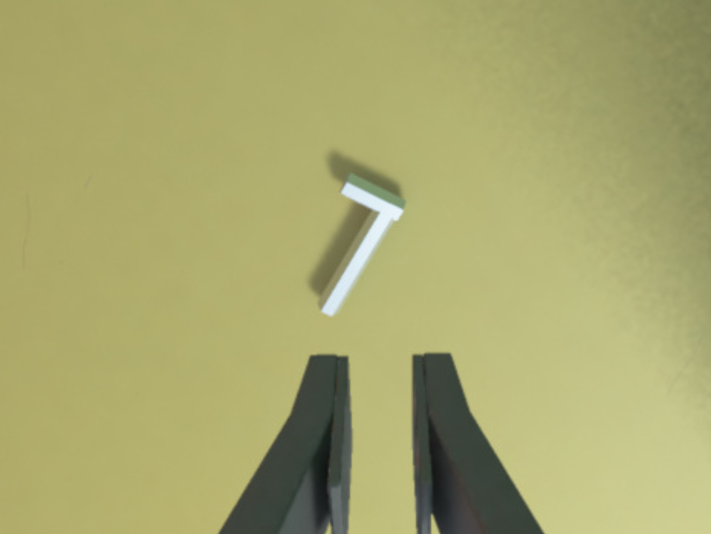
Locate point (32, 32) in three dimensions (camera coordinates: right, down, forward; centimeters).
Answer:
(-8.3, -6.0, 19.4)

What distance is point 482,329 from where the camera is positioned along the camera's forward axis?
0.23 metres

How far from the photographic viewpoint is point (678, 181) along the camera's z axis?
0.669ft

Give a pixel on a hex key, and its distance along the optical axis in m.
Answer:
[364,240], 0.212 m

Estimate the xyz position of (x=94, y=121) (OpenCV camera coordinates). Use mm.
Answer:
(-71, -40, 205)

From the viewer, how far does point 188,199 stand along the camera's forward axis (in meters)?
0.22

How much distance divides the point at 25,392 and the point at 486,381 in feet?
0.51

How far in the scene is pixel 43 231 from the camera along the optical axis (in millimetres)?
224

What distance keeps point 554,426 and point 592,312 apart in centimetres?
4.7

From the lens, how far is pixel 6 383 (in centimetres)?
25.5

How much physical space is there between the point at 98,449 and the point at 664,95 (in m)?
0.22

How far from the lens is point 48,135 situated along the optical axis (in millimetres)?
208

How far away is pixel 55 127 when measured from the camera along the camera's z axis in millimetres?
207

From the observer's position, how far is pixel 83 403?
0.26 metres

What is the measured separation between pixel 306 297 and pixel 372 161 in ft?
0.16
